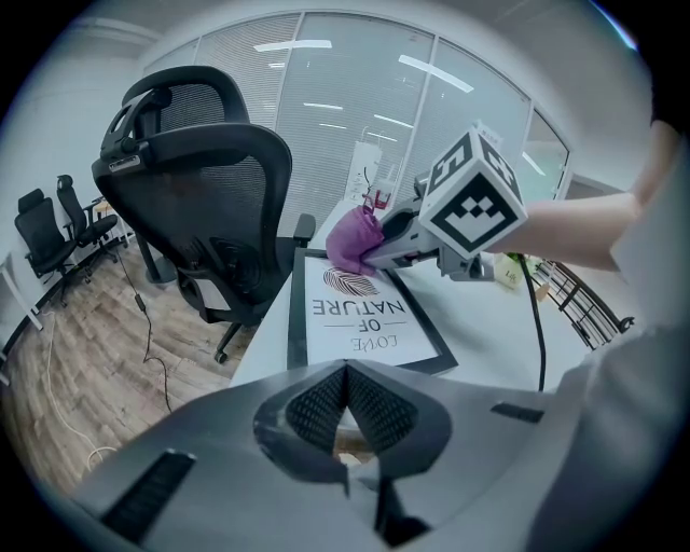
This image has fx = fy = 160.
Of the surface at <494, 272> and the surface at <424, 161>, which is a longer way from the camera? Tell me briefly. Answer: The surface at <424, 161> is further away.
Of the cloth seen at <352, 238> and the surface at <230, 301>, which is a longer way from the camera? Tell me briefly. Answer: The surface at <230, 301> is further away.
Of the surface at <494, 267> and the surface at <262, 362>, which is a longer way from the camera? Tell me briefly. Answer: The surface at <494, 267> is further away.
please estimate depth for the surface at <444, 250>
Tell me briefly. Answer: Roughly 5.6 inches from the viewpoint.
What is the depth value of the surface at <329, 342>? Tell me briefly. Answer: I'd estimate 5.2 inches.
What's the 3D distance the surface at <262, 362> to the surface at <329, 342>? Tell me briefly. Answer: Roughly 2.2 inches in a straight line.
